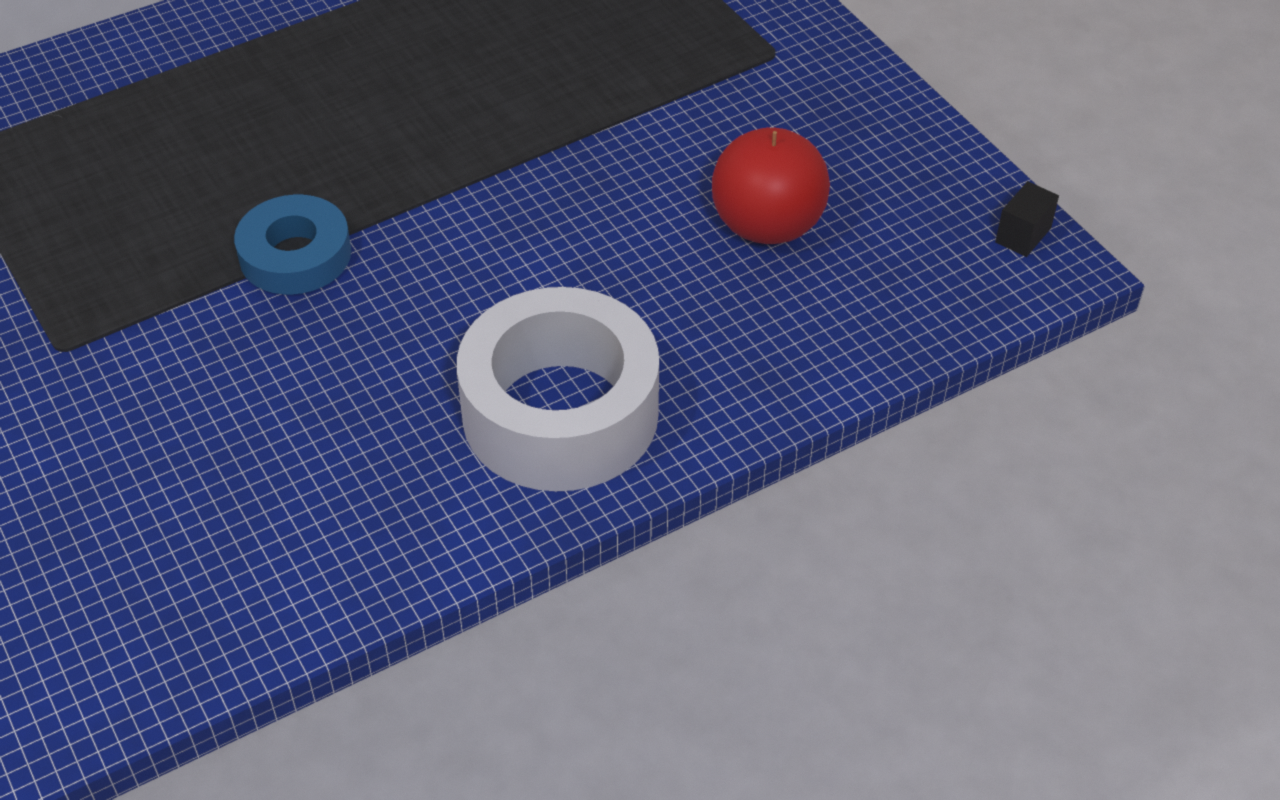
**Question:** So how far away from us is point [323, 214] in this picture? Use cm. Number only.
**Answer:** 112.8

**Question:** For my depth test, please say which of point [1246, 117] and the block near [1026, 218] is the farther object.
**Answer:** point [1246, 117]

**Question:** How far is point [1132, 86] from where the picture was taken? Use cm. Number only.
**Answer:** 241.1

